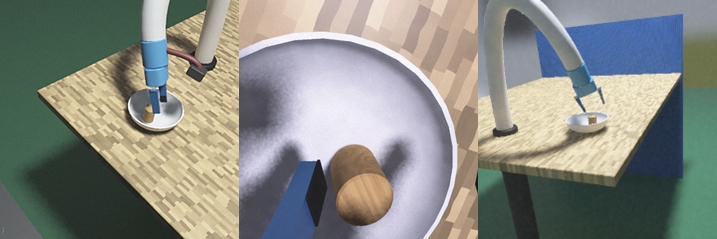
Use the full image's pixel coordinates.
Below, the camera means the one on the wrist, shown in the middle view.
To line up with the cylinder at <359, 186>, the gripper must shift left.
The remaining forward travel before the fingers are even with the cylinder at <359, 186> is 0.5in.
